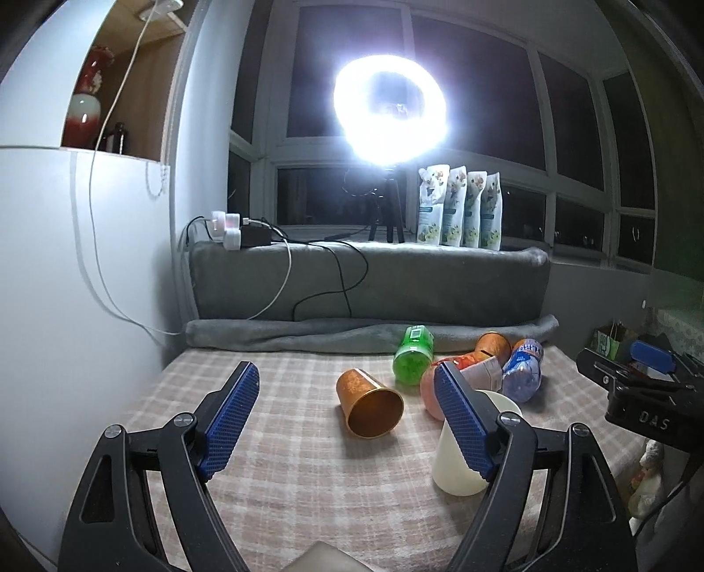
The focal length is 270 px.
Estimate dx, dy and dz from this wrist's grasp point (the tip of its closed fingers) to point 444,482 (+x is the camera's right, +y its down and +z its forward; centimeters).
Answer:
(9.4, 14.6, 6.9)

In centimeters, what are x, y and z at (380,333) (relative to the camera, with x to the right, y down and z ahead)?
(6.3, 7.5, 49.5)

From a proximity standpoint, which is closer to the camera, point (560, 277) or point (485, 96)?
point (560, 277)

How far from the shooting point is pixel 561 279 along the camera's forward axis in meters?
0.52

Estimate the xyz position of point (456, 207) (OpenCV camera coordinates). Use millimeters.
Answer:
(289, -224, 646)

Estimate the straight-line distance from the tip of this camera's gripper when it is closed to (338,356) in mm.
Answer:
363

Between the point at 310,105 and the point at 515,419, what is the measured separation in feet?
4.49

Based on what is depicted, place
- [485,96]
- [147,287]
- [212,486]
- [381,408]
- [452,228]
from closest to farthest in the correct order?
1. [212,486]
2. [381,408]
3. [147,287]
4. [452,228]
5. [485,96]

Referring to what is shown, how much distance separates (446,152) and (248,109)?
94.3cm

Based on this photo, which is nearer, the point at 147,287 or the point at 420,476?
the point at 420,476

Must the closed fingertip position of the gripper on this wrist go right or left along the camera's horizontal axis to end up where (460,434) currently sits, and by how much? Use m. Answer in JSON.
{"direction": "right", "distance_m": 0.041}

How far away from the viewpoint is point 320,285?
0.52 m

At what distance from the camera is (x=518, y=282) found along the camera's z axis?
0.52 meters

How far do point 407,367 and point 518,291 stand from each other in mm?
346

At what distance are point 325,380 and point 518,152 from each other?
1.52m

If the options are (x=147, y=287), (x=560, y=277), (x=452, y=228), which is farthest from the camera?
(x=452, y=228)

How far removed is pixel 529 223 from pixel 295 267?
1.39 metres

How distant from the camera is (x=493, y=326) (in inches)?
21.47

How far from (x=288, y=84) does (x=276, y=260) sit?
3.468 feet

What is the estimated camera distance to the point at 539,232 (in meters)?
1.25

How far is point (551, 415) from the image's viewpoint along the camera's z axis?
0.918 feet

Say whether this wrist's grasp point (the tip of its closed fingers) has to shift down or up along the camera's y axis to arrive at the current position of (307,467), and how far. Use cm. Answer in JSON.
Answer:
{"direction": "down", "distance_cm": 14.9}

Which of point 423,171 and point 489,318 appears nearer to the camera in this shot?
point 489,318

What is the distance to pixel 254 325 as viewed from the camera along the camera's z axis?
49.2 centimetres

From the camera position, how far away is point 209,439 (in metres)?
0.07

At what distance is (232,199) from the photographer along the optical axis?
100.0 centimetres

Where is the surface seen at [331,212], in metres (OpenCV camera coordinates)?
(-0.073, -0.380, 1.241)
